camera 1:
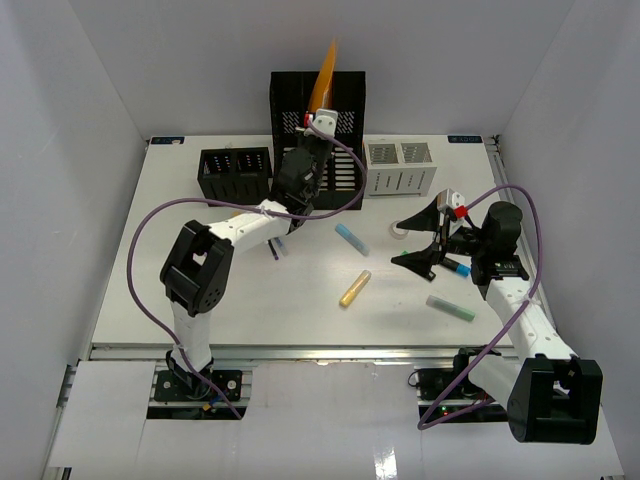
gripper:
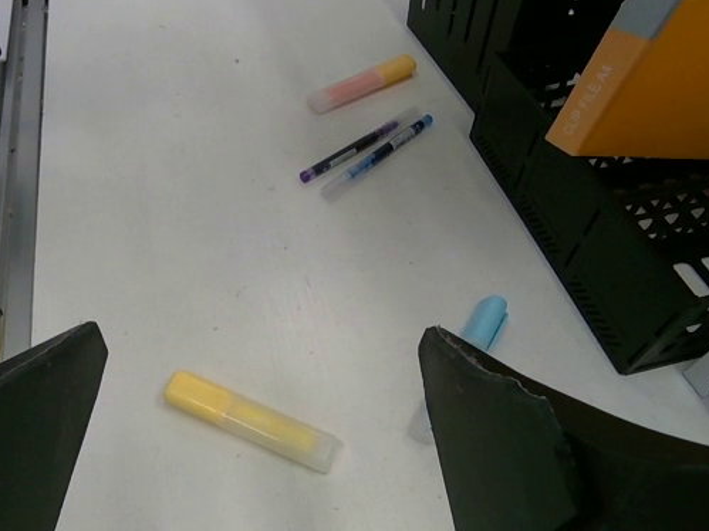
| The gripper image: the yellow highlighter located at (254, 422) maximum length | 12 cm |
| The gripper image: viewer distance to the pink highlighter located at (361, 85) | 55 cm |
